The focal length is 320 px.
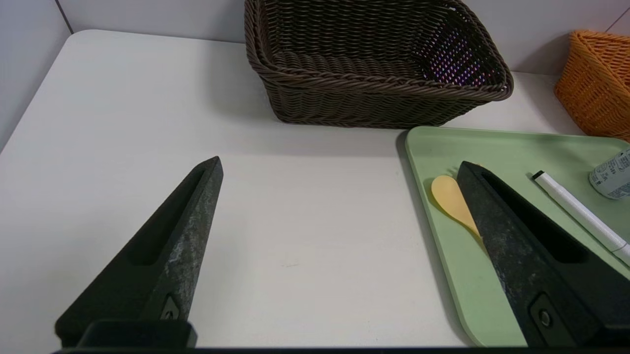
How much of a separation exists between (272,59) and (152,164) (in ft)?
0.705

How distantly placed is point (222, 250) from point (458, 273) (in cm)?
22.9

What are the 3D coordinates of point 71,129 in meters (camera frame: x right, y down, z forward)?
(-0.259, -0.053, 0.334)

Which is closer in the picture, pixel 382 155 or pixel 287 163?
pixel 287 163

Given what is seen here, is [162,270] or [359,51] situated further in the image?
[359,51]

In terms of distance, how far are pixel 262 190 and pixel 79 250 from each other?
166 millimetres

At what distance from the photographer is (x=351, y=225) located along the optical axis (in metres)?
0.324

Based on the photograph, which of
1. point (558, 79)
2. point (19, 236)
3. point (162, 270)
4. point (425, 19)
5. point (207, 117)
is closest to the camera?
point (162, 270)

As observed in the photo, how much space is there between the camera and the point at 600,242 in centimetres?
36.6

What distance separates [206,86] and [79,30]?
20.6 centimetres

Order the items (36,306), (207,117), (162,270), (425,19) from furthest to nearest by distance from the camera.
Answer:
(425,19), (207,117), (36,306), (162,270)

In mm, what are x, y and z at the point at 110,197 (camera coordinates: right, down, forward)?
(-194, 18, 298)

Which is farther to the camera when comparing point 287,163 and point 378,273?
point 287,163

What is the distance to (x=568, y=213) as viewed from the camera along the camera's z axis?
0.383 metres

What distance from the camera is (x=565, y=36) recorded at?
51.0 cm

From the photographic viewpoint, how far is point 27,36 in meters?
0.349

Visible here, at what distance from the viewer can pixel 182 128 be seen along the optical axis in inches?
14.19

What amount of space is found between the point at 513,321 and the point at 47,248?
417 mm

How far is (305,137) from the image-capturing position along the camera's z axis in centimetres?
38.3

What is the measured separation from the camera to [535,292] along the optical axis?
80mm

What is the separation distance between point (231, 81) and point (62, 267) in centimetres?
27.5

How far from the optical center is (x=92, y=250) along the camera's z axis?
0.884 ft

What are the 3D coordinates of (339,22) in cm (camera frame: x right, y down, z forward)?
(3.5, -21.7, 43.8)
